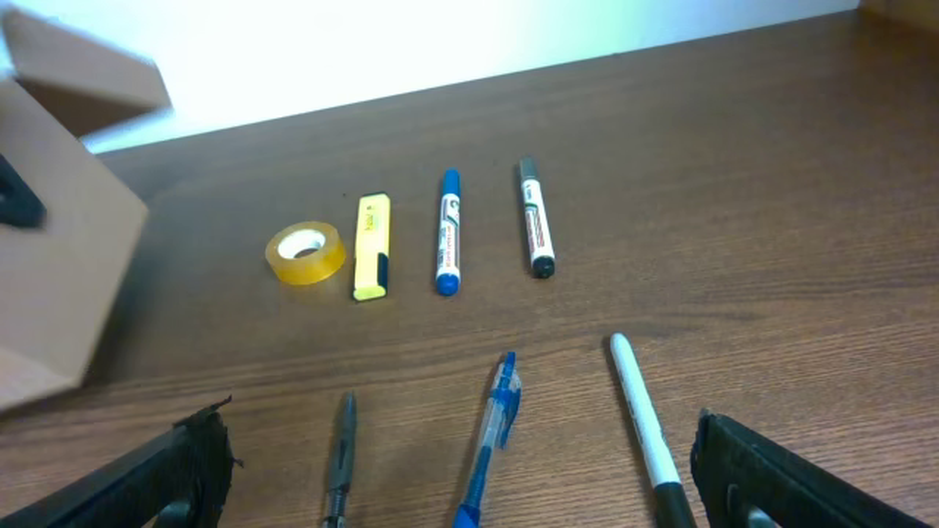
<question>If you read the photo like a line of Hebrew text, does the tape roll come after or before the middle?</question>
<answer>after</answer>
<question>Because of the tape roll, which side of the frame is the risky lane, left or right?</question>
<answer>left</answer>
